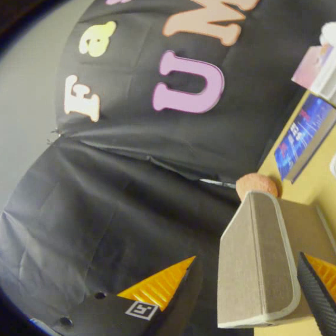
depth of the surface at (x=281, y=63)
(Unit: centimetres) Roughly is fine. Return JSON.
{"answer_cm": 58}
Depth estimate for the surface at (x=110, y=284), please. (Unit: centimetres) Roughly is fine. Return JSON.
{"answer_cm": 59}
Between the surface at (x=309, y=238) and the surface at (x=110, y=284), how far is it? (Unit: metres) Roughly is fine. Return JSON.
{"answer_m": 0.69}
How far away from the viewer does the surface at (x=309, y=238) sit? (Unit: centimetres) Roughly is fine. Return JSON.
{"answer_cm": 25}
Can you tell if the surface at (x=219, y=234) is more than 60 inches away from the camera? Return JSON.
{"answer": false}
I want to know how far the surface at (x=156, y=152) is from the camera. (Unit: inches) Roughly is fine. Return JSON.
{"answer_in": 42}
